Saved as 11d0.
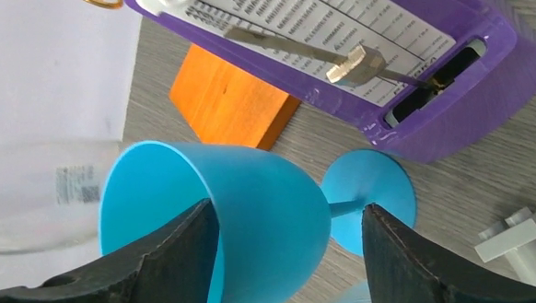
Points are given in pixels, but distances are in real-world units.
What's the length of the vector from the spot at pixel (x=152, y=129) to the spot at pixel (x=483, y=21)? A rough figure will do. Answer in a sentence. Measured point to point, the spot at pixel (x=152, y=129) and the spot at pixel (x=483, y=21) are 36 cm apart.
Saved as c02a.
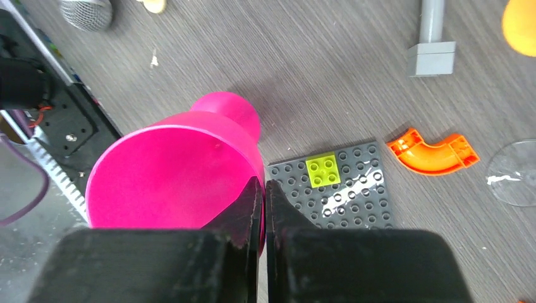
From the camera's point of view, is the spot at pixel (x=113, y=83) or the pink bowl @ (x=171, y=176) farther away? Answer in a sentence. Given the pink bowl @ (x=171, y=176) and the spot at pixel (x=113, y=83), the farther one from the lens is the spot at pixel (x=113, y=83).
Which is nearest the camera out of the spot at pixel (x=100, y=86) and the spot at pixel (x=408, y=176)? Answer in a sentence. In the depth comparison of the spot at pixel (x=100, y=86) and the spot at pixel (x=408, y=176), the closer one is the spot at pixel (x=408, y=176).
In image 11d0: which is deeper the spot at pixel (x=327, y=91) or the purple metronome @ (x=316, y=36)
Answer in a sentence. Given the spot at pixel (x=327, y=91) and the purple metronome @ (x=316, y=36), the farther one from the lens is the spot at pixel (x=327, y=91).
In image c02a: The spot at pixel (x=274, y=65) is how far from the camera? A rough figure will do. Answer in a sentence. Measured from the camera, the spot at pixel (x=274, y=65) is 31 cm away.
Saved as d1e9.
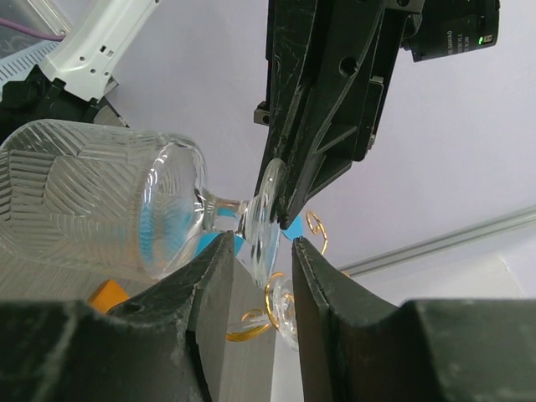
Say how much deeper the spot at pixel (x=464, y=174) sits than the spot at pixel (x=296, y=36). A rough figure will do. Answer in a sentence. The distance from the camera to the spot at pixel (x=464, y=174) exceeds that to the spot at pixel (x=296, y=36) by 65 cm.
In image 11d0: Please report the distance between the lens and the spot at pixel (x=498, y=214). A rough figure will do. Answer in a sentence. Along the camera's viewing axis, the spot at pixel (x=498, y=214) is 22 cm out.
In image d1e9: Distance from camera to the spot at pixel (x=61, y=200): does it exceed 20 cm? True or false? False.
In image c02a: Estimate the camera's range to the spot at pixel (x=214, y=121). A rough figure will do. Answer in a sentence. The spot at pixel (x=214, y=121) appears at a camera distance of 13 cm.
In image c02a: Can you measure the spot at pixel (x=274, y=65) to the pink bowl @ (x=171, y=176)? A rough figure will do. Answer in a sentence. The 3D distance between the spot at pixel (x=274, y=65) and the pink bowl @ (x=171, y=176) comes to 20 cm.
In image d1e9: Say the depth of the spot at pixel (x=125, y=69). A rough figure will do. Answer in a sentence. The camera sees the spot at pixel (x=125, y=69) at a depth of 76 cm.
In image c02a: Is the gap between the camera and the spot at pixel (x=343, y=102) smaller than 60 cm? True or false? True.
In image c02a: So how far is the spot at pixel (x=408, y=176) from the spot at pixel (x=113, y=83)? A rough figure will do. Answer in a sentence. The actual distance between the spot at pixel (x=408, y=176) and the spot at pixel (x=113, y=83) is close to 38 cm.
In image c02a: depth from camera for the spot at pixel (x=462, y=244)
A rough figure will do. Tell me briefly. The depth of the spot at pixel (x=462, y=244) is 31 cm.
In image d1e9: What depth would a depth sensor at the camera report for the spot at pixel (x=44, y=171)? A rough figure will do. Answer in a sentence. The distance from the camera to the spot at pixel (x=44, y=171) is 14 cm.
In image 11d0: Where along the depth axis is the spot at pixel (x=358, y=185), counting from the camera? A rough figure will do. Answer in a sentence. The distance between the lens and the spot at pixel (x=358, y=185) is 28 cm.
